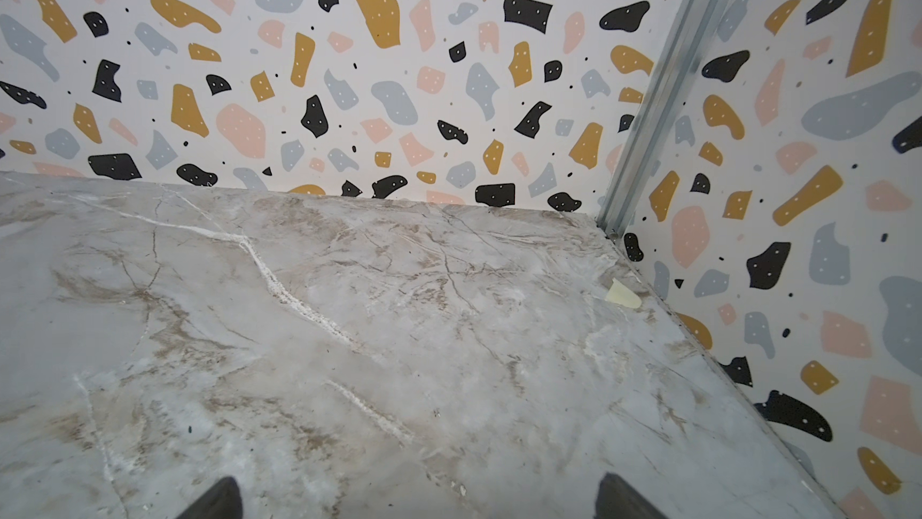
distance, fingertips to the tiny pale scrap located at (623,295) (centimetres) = 32
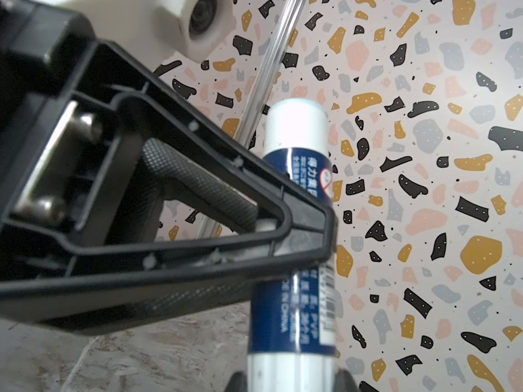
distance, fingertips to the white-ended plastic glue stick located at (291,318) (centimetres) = 2
